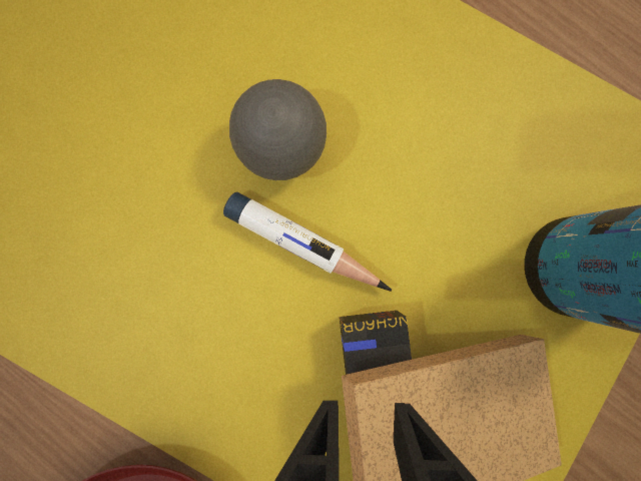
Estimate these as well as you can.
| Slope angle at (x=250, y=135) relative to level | 35 degrees |
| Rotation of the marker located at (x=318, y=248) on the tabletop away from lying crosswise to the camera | 28 degrees |
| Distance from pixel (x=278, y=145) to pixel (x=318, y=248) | 6.6 cm |
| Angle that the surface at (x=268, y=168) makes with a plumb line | 24 degrees |
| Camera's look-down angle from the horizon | 87 degrees |
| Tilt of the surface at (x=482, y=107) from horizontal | 0 degrees |
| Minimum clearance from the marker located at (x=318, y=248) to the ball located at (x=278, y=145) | 1.7 cm |
